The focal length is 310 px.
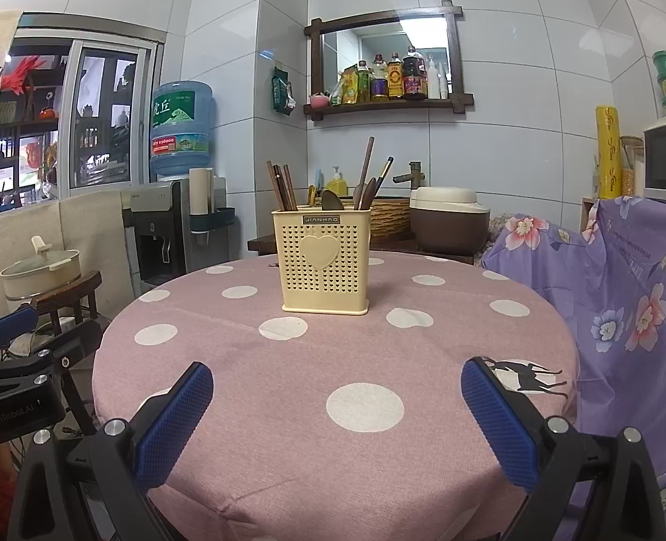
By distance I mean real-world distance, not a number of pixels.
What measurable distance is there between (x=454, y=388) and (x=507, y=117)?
1.211 m

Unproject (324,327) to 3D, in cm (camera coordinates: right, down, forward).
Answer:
(-1.2, 7.9, 41.8)

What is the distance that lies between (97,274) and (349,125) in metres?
1.181

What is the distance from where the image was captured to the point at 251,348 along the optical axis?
0.364 metres

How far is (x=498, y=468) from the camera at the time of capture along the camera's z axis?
16.7 centimetres

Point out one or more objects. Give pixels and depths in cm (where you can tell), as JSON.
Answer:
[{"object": "rice cooker", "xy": [447, 221], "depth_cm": 77.7}, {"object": "round table", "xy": [287, 419], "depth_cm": 24.1}, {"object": "purple floral cover", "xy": [647, 318]}, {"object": "cream perforated utensil holder", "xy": [322, 261], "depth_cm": 44.0}]

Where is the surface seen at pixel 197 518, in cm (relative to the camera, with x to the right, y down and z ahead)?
(-10.2, 18.3, 15.6)

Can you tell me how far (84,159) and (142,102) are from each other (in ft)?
1.188

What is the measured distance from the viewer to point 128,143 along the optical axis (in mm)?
1077

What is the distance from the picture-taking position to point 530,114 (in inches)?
37.58

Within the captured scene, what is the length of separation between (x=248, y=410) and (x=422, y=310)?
30.7 centimetres

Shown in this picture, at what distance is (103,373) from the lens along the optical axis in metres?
0.279

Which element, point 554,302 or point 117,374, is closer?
point 117,374

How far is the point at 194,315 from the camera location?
461mm

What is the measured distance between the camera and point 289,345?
1.214 ft

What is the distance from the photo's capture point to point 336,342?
0.375m

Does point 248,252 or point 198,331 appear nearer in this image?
point 198,331

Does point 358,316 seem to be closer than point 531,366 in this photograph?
No
